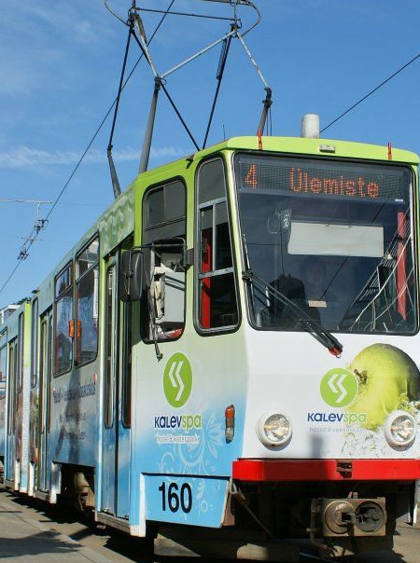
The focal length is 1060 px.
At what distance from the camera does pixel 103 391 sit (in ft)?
35.1

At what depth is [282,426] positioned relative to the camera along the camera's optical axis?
8133 millimetres

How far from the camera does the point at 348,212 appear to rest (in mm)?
8729

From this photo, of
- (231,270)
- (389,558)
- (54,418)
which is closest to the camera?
(231,270)

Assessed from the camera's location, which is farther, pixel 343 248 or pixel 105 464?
pixel 105 464

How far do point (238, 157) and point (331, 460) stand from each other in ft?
8.31

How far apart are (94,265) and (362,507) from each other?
440 centimetres

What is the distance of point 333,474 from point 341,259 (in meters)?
1.70

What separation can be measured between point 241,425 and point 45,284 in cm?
785

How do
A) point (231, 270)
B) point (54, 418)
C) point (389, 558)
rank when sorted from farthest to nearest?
1. point (54, 418)
2. point (389, 558)
3. point (231, 270)

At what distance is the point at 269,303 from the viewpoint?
8.29 m

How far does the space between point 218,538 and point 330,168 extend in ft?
10.6

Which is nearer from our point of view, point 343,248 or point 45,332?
point 343,248

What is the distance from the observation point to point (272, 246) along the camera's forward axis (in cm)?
842

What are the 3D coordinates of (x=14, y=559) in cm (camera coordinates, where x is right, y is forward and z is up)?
(-175, 961, -249)

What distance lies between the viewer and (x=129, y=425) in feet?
31.9

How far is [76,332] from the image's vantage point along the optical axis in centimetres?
1239

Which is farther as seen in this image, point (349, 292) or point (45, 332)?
point (45, 332)

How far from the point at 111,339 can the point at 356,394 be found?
304cm

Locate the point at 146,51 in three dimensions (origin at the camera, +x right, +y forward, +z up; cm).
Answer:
(-82, 1352, 295)

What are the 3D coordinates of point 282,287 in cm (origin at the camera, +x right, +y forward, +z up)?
(57, 836, -5)

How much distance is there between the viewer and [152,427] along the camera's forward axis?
30.1 feet

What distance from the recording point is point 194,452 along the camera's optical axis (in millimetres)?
8603
